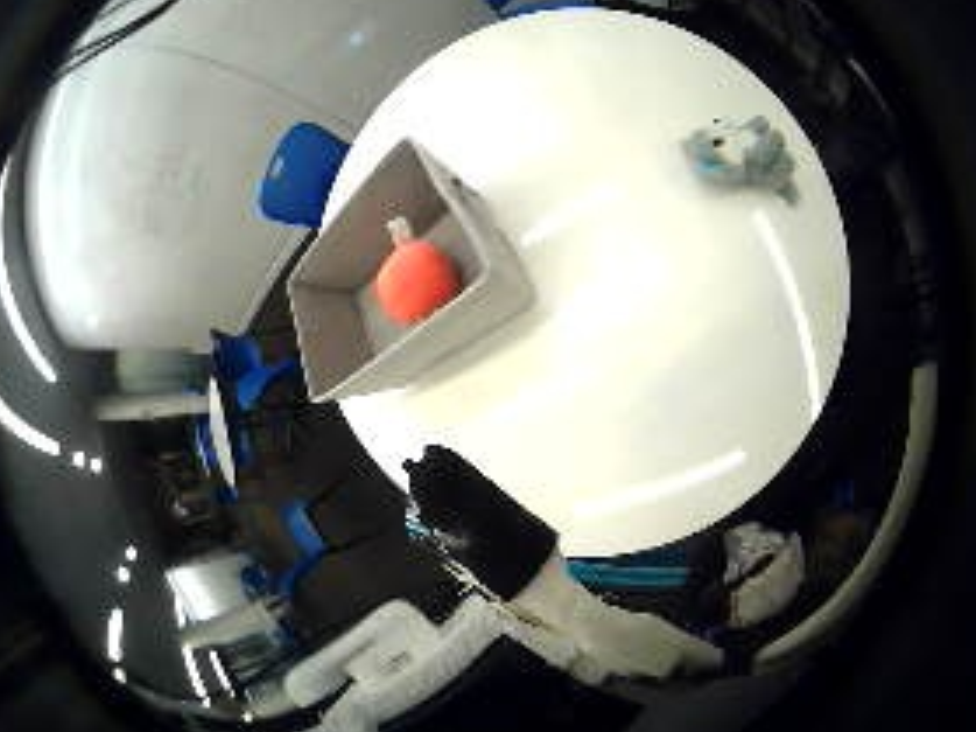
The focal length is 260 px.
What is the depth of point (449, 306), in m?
0.229
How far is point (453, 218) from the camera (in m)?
0.416
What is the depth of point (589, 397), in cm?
30.8
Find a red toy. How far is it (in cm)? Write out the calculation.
Position in the image: (418, 278)
Endpoints: (379, 301), (433, 246)
Apparent size = sqrt((433 - 379)**2 + (301 - 246)**2) = 77 px
Real size ~ 10.6 cm
Depth = focal length * real size / apparent size = 260 * 10.6 / 77 = 35.8 cm
